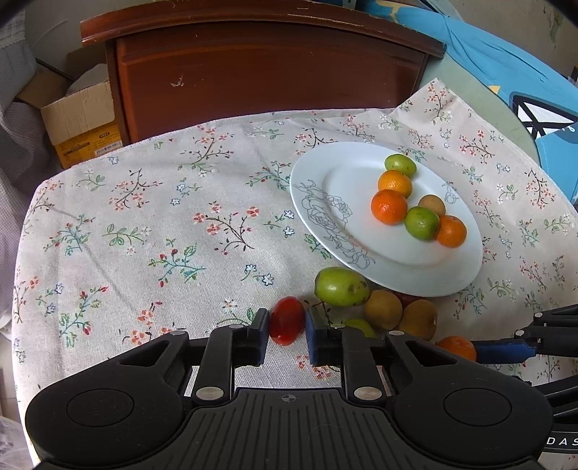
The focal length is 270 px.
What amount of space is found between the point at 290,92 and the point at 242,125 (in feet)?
0.254

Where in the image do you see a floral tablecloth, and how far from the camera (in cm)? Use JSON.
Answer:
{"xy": [163, 235], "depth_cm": 20.1}

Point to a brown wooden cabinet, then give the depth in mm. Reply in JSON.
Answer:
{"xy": [267, 72], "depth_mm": 268}

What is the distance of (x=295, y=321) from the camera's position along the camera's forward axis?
0.151m

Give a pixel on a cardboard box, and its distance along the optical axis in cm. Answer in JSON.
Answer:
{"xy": [81, 123], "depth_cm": 28.5}

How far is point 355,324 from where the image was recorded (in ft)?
0.513

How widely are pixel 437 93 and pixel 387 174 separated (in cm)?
22.3

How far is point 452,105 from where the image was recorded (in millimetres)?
330

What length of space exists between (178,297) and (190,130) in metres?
0.206

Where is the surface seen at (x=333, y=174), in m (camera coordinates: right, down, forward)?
(0.044, -0.076, 0.264)

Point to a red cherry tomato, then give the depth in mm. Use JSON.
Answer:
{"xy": [287, 320], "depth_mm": 150}

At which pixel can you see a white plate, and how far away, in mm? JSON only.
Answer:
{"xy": [361, 253], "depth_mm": 198}

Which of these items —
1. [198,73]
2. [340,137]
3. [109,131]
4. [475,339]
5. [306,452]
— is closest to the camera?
[306,452]

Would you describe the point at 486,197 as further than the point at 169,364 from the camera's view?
Yes

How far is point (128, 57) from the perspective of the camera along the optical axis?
0.180 metres

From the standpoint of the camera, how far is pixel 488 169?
1.028 feet

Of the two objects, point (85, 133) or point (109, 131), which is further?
point (109, 131)

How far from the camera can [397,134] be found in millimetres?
357

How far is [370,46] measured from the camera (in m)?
0.278

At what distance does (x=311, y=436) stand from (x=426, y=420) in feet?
0.088

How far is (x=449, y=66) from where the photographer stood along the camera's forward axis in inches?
12.16

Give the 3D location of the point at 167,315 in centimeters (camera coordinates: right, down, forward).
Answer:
(-8.2, 4.4, 16.3)
